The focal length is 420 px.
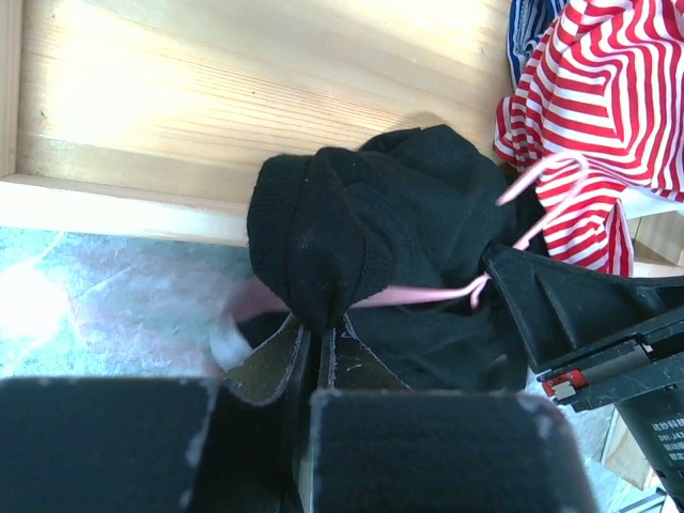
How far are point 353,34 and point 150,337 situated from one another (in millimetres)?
213

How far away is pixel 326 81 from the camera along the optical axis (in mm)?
247

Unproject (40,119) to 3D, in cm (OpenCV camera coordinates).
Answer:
(-13.6, -6.3, 18.7)

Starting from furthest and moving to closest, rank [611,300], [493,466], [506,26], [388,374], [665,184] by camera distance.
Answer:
[506,26] → [665,184] → [611,300] → [388,374] → [493,466]

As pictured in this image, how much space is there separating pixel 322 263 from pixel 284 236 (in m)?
0.01

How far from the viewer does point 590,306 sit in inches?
8.51

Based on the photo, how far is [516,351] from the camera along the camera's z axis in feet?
0.96

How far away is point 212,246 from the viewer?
0.24 meters

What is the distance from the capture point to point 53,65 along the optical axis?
0.18 m

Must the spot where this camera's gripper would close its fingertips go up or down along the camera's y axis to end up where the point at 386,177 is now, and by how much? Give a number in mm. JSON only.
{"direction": "up", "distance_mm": 57}

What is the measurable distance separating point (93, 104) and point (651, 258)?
47.9cm

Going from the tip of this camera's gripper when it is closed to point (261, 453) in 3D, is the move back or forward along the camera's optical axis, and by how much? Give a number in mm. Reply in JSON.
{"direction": "back", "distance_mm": 95}

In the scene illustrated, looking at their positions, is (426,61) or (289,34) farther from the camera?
(426,61)

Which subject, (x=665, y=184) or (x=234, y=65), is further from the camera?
(x=665, y=184)

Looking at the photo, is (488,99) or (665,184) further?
(488,99)

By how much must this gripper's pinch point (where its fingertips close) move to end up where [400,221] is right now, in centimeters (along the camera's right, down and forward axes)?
(3.6, -3.7, 6.2)

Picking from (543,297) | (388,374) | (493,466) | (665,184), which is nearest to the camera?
(493,466)

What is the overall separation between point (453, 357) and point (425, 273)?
0.255 feet

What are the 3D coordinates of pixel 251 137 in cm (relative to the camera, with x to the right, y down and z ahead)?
(-5.0, -6.8, 23.4)

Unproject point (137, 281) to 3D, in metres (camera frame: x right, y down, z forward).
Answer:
(-0.112, 0.012, 0.229)

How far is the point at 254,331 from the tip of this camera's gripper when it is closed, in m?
0.13

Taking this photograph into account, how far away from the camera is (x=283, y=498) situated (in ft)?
0.24

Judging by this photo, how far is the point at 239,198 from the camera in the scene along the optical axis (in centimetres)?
23.9

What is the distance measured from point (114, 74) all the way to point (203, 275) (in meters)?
0.11

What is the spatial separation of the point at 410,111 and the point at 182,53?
0.14 meters

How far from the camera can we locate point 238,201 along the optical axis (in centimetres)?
24.0

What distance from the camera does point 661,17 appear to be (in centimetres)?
20.5
